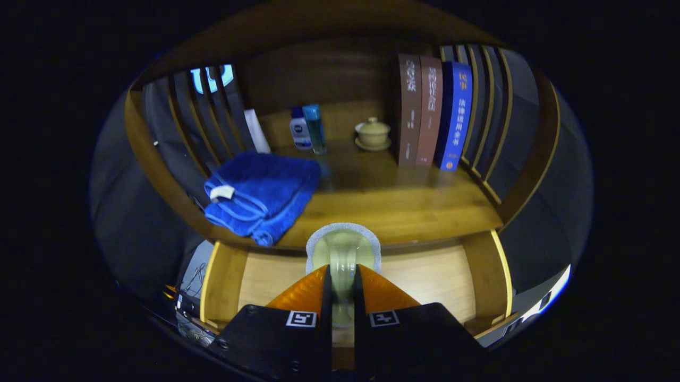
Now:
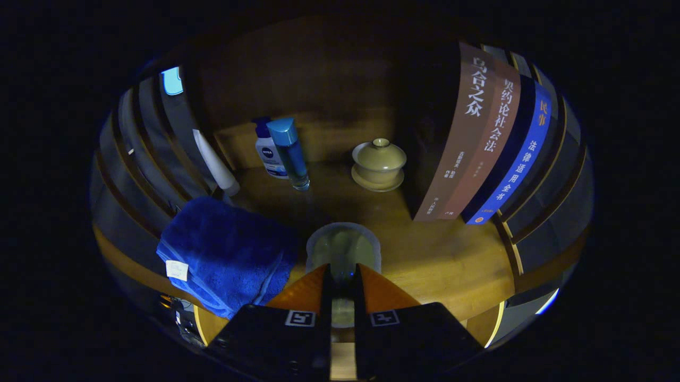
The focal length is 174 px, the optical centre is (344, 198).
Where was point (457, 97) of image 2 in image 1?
[400, 83]
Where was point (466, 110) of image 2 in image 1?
[407, 88]
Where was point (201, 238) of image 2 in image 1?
[251, 170]
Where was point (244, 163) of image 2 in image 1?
[276, 143]
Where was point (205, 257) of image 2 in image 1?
[252, 180]
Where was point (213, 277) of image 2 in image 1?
[257, 190]
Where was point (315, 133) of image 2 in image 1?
[330, 120]
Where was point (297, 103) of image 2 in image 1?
[318, 98]
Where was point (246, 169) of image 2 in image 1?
[277, 147]
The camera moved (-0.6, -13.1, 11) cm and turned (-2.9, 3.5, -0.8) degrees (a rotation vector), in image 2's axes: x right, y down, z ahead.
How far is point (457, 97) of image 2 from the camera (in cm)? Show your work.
Same point in image 1: (400, 83)
Lens distortion: too large to triangulate
Depth by eye ≈ 9.0 cm
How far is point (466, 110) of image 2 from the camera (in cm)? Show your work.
Same point in image 1: (407, 88)
Lens distortion: too large to triangulate
Depth by eye ≈ 9.7 cm
